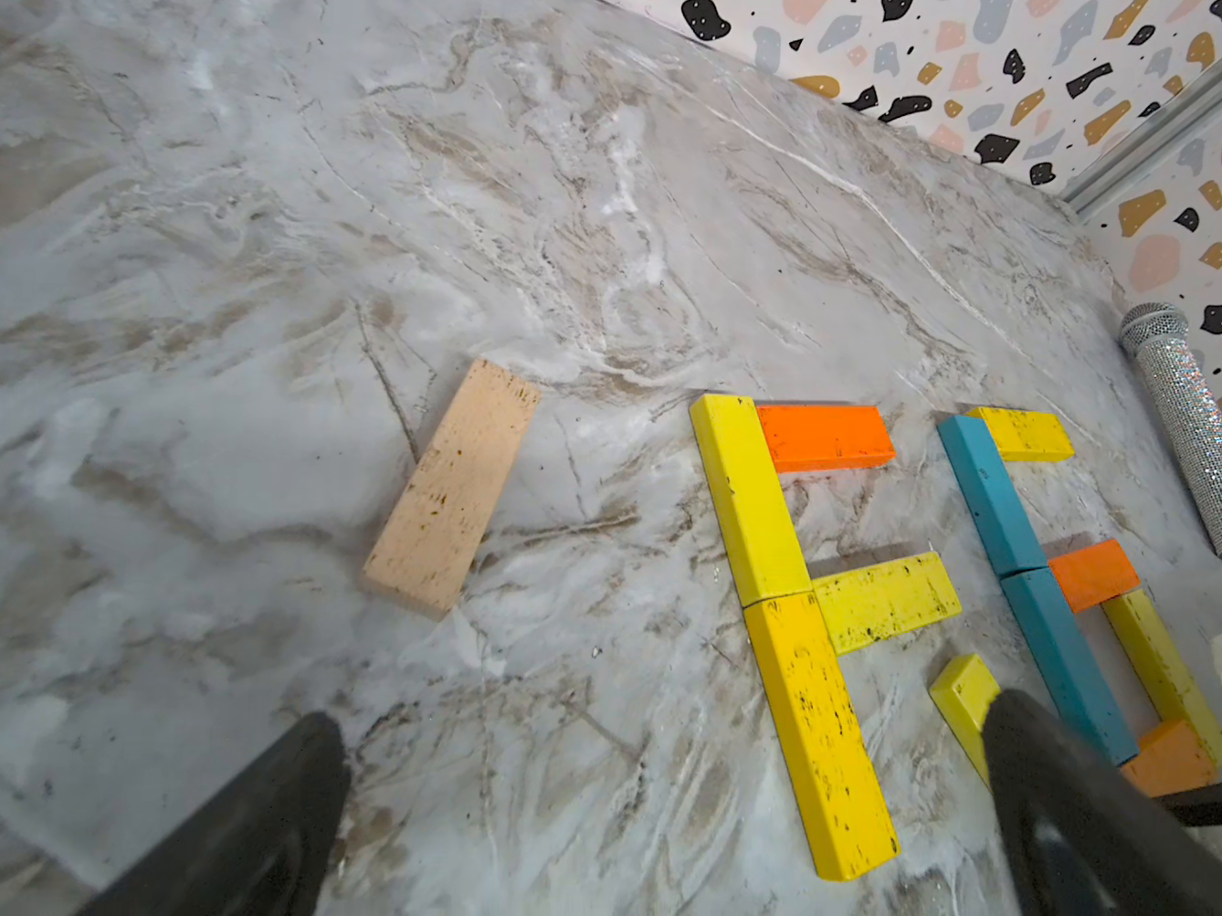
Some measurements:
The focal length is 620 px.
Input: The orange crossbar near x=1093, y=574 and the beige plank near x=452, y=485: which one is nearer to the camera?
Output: The beige plank
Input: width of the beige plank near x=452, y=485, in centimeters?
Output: 3.0 centimeters
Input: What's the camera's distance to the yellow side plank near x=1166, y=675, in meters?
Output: 0.350 meters
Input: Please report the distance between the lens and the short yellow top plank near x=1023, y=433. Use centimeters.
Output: 40.3 centimeters
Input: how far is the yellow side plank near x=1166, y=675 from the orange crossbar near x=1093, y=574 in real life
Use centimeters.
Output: 6.1 centimeters
